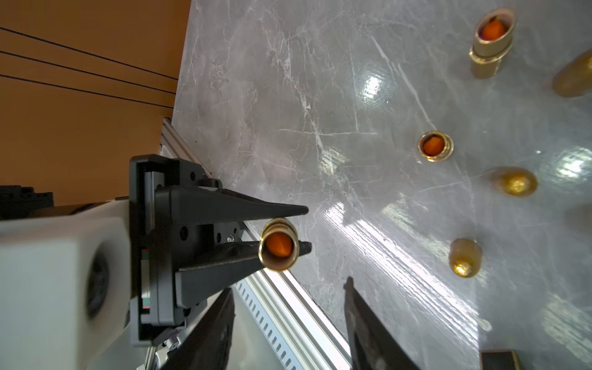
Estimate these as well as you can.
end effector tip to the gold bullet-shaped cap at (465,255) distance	13.3 centimetres
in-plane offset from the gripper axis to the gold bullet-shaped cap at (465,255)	right by 12.3 centimetres / down by 2.1 centimetres
